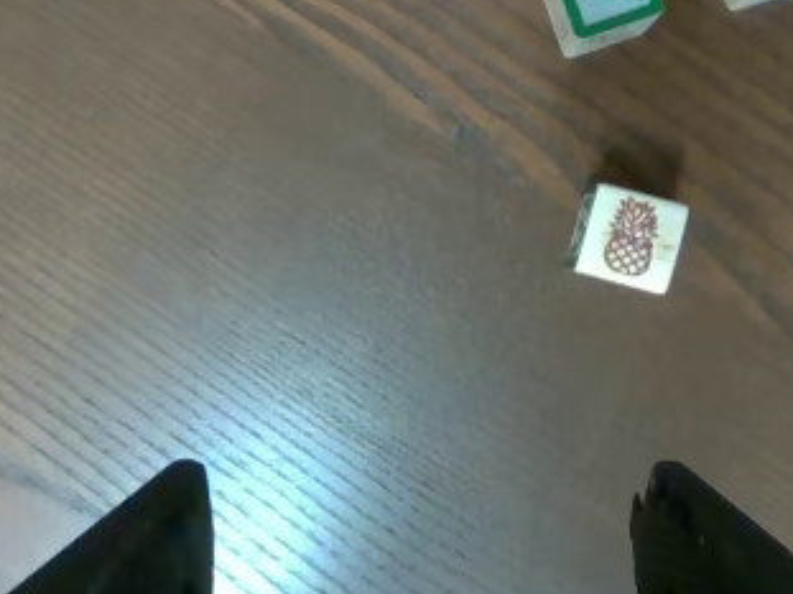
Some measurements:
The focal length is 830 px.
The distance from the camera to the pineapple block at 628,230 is 26.4 centimetres.
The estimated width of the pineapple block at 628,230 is 3.3 centimetres.
